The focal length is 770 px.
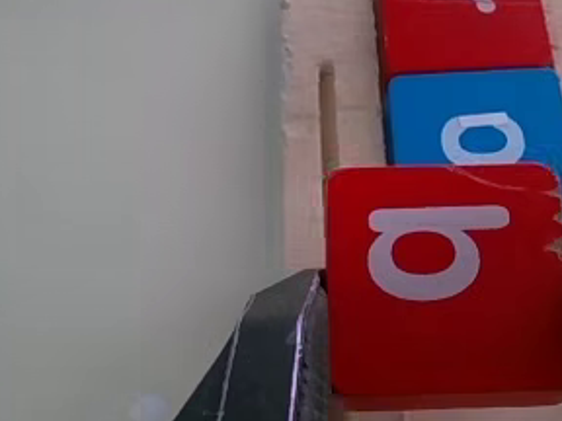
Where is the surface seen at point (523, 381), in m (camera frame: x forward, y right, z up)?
(0.086, 0.028, -0.020)

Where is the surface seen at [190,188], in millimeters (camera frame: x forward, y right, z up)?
(145, -16, 4)

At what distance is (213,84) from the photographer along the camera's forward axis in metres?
0.157

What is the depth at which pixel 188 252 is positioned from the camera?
0.138m

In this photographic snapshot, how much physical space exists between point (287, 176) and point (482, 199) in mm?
48

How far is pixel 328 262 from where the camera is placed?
97mm

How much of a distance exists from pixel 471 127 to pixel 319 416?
7.1cm

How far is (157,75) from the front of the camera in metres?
0.160

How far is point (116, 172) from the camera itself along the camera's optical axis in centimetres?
14.9

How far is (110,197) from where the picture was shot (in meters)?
0.146

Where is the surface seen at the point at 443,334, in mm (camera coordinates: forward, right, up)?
(90, 19, -15)

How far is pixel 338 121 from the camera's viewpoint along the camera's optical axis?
142mm

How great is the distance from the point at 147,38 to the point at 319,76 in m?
0.040

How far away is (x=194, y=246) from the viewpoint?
0.139m

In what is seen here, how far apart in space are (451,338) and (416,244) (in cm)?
1.3

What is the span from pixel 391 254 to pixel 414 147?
0.040m

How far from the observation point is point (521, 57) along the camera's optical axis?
5.42 inches
